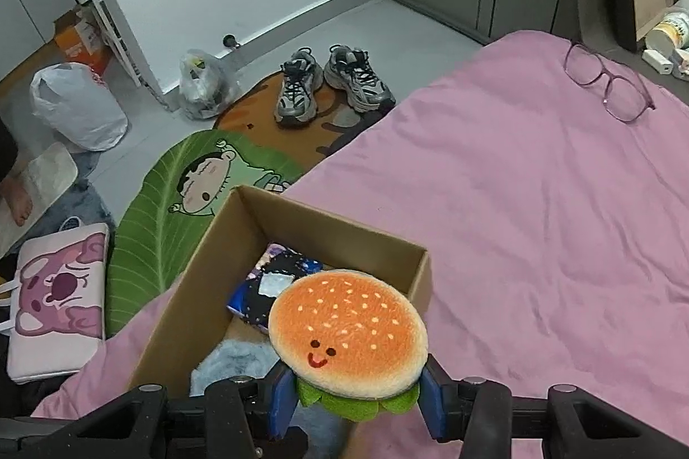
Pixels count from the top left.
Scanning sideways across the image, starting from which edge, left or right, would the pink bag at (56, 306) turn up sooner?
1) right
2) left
2
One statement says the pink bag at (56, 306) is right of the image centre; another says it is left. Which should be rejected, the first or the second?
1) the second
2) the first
2
